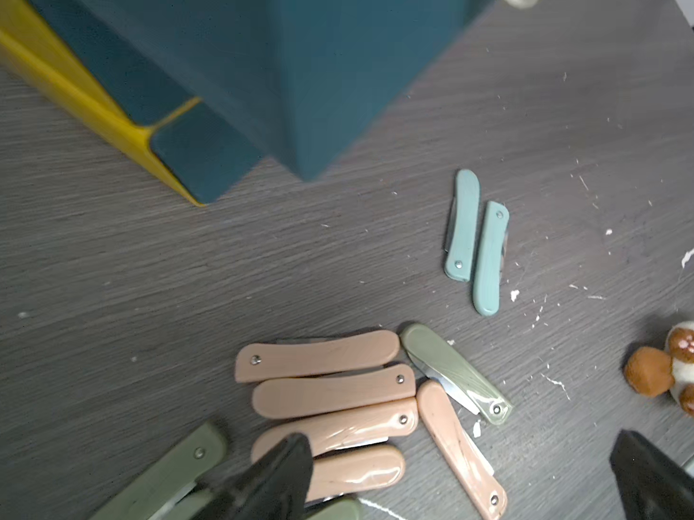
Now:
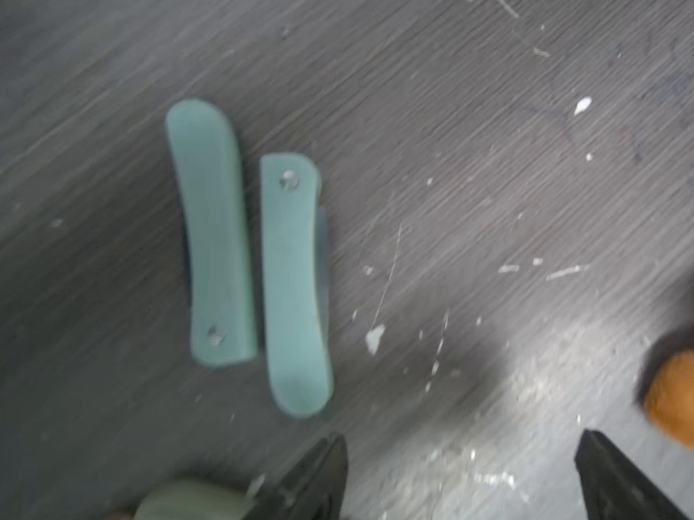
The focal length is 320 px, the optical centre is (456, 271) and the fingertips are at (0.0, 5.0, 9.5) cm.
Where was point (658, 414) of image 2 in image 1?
[630, 374]
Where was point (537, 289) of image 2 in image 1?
[583, 300]
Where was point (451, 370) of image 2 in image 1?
[544, 322]
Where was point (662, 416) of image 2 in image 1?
[632, 375]
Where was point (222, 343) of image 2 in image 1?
[460, 268]
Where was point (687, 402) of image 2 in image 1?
[643, 368]
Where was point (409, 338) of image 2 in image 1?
[529, 300]
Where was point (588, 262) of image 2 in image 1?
[605, 296]
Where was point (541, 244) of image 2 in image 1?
[587, 281]
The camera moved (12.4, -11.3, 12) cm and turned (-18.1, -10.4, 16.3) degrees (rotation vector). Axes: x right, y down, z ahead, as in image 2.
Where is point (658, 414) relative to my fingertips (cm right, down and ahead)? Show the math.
Same point in image 1: (630, 374)
Lens distortion: small
With the camera's turn undone = (630, 374) rotated by (18.1, 10.4, -16.3) degrees = (718, 211)
Disparity in y = 211 − 414 = -203 px
Pixels from centre = 211 − 271 = -60 px
Depth = (focal length × move down − pixels from centre × move ahead) / disparity = (320 × (-11.3) − (-60) × 12) / (-203) = (-3616 − (-720)) / (-203) = -2896 / (-203) = 14.3 cm
Right of the camera ≈ 9.0 cm
Down from the camera ≈ 6.0 cm
Offset = (right, down, depth) − fingertips = (9.0, 6.0, 14.3) − (0.0, 5.0, 9.5) = (9.0, 1.0, 4.8) cm
Between the fingers? no
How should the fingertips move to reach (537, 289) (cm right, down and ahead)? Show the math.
Same point in image 1: (583, 300)
Lens distortion: small
With the camera's turn undone = (583, 300) rotated by (18.1, 10.4, -16.3) degrees = (651, 144)
Disparity in y = 144 − 289 = -145 px
Pixels from centre = 144 − 271 = -127 px
Depth = (focal length × move down − pixels from centre × move ahead) / disparity = (320 × (-11.3) − (-127) × 12) / (-145) = (-3616 − (-1524)) / (-145) = -2092 / (-145) = 14.4 cm
Right of the camera = (x − centre x) × depth / focal length = (537 − 456) × 14.4 / 320 = 3.6 cm
Down from the camera = (y − centre y) × depth / focal length = (289 − 271) × 14.4 / 320 = 0.8 cm
Offset = (right, down, depth) − fingertips = (3.6, 0.8, 14.4) − (0.0, 5.0, 9.5) = (3.6, -4.2, 4.9) cm
Between the fingers? no
